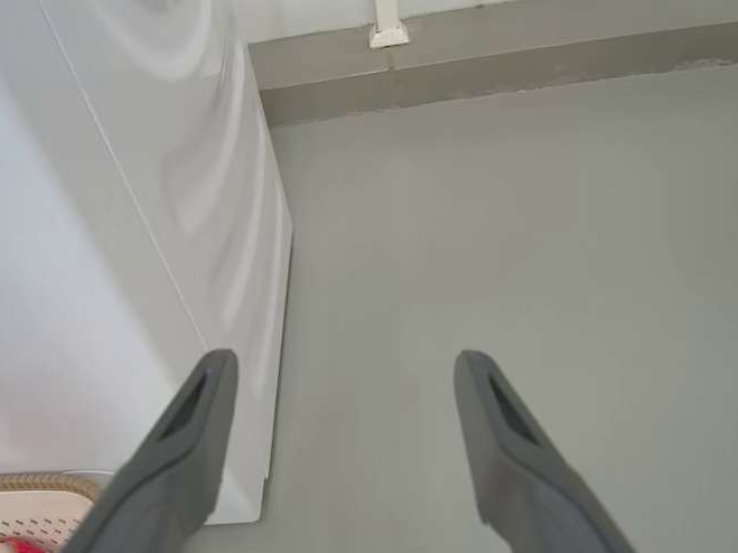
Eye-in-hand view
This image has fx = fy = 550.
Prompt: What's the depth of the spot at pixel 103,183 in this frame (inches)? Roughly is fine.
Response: 10 inches.

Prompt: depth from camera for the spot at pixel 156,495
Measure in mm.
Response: 67 millimeters.

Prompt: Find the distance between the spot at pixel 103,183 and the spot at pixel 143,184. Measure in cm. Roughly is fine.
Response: 4 centimeters.

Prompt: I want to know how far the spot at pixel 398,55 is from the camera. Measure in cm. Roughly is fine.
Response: 94 centimeters.

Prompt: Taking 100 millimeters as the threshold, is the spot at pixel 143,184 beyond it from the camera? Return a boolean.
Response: True

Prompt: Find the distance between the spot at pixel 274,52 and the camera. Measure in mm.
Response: 1010 millimeters.

